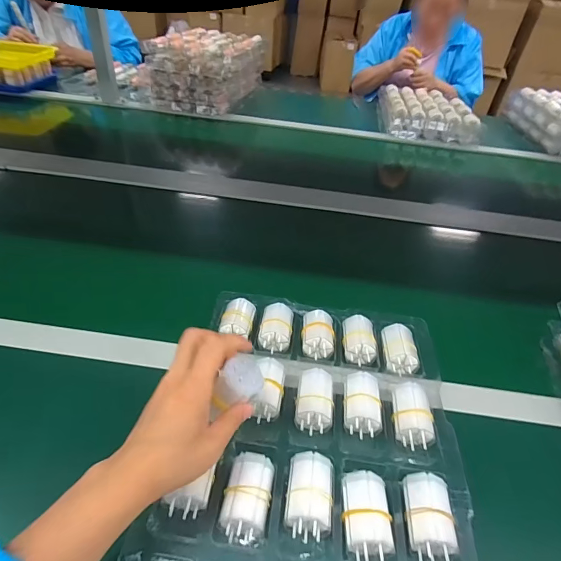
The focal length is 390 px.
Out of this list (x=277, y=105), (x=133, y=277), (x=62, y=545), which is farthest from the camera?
(x=277, y=105)

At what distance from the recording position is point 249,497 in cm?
31.4

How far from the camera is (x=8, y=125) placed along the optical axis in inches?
44.80

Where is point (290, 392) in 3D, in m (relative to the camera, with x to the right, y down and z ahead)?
(0.010, 0.118, 0.407)

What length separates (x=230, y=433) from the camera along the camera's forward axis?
12.09 inches

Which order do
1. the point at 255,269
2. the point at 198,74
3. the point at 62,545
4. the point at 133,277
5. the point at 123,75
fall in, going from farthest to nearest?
the point at 123,75 → the point at 198,74 → the point at 255,269 → the point at 133,277 → the point at 62,545

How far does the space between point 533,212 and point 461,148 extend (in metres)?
0.31

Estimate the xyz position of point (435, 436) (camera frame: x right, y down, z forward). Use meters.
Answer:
(0.152, 0.154, 0.380)

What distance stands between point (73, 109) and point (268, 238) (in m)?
1.33

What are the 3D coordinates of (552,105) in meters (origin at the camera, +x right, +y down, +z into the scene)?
(0.770, -0.494, 1.090)

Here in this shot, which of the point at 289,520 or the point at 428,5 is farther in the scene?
the point at 428,5

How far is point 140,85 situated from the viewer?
3.676ft

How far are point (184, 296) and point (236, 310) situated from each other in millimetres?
169

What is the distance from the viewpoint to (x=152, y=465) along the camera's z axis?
26.5 centimetres

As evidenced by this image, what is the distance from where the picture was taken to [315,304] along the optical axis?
654 mm

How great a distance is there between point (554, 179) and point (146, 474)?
4.215ft

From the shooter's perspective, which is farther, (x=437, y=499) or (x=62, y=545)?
(x=437, y=499)

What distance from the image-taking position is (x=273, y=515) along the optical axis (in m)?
0.32

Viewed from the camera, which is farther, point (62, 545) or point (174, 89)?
point (174, 89)

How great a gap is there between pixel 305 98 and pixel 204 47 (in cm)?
54.8

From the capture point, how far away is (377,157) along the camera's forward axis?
1130 mm

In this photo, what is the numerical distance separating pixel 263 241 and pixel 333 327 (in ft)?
0.79

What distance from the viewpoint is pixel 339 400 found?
0.40 meters
